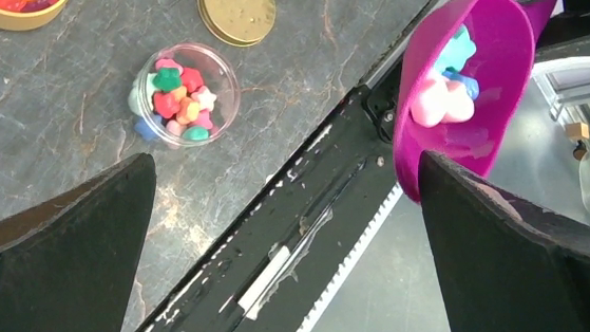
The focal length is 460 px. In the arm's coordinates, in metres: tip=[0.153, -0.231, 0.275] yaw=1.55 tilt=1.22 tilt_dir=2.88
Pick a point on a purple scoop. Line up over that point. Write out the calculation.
Purple scoop: at (492, 16)
Spot straight below the gripper: (109, 200)
Error right in the image ≈ 0.102 m
Error up in the image ≈ 0.070 m
Image right, in the arm's axes = (cos(yaw), sin(yaw)) = (cos(1.55), sin(1.55)) = (0.021, 1.000)
Image up, in the arm's axes = (-sin(yaw), cos(yaw)) = (-1.000, 0.021)
Move = error right * image right + error up * image up = 0.102 * (0.021, 1.000) + 0.070 * (-1.000, 0.021) = (-0.068, 0.103) m
Goal = tip + move = (0.153, -0.231) + (-0.068, 0.103) = (0.085, -0.128) m
Length of the move = sqrt((-0.068)^2 + 0.103^2) = 0.123 m
Lined up to begin with (within 0.02 m)? 0.123 >= 0.02, so no
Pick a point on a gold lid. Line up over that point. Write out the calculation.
Gold lid: at (238, 5)
Spot straight below the gripper: (109, 200)
Error right in the image ≈ 0.104 m
Error up in the image ≈ 0.193 m
Image right, in the arm's axes = (cos(yaw), sin(yaw)) = (cos(1.55), sin(1.55)) = (0.021, 1.000)
Image up, in the arm's axes = (-sin(yaw), cos(yaw)) = (-1.000, 0.021)
Move = error right * image right + error up * image up = 0.104 * (0.021, 1.000) + 0.193 * (-1.000, 0.021) = (-0.191, 0.108) m
Goal = tip + move = (0.153, -0.231) + (-0.191, 0.108) = (-0.038, -0.123) m
Length of the move = sqrt((-0.191)^2 + 0.108^2) = 0.219 m
Lined up to begin with (within 0.02 m)? 0.219 >= 0.02, so no
